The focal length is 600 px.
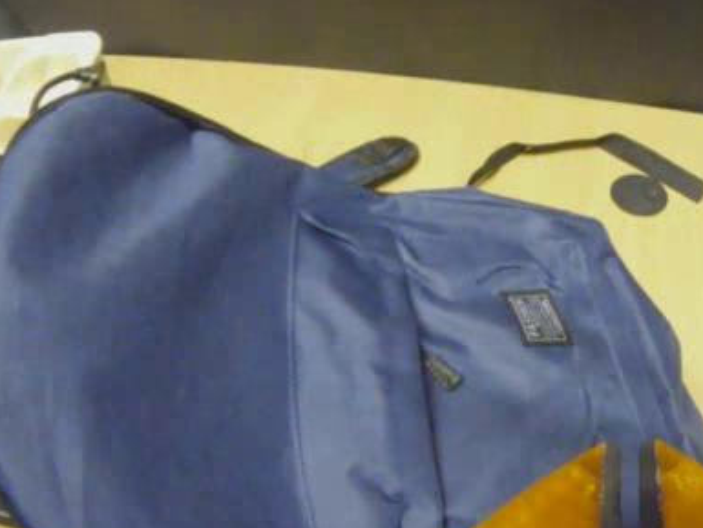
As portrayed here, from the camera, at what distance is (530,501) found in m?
0.113

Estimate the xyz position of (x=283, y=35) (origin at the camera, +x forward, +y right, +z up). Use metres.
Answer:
(0.687, -0.103, 0.300)

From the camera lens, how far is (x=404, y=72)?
26.48 inches

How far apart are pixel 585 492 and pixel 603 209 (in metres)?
0.451

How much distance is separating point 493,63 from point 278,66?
290 mm

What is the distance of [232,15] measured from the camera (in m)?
0.690

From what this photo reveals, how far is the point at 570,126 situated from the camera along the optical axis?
59.2 centimetres

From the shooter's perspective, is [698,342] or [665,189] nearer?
[698,342]

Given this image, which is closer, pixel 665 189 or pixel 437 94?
pixel 665 189

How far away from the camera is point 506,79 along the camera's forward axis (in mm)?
624

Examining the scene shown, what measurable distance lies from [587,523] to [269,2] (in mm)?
688

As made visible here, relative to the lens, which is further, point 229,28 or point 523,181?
point 229,28

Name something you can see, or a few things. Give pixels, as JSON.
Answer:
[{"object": "blue schoolbag", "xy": [291, 386]}]

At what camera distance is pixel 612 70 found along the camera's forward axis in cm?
55.3

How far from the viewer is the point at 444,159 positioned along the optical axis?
58.6 cm

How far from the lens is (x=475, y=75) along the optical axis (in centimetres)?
63.5

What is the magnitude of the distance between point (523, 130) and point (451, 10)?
0.536 ft

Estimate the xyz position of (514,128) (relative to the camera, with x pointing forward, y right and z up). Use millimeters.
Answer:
(601, 165, 162)
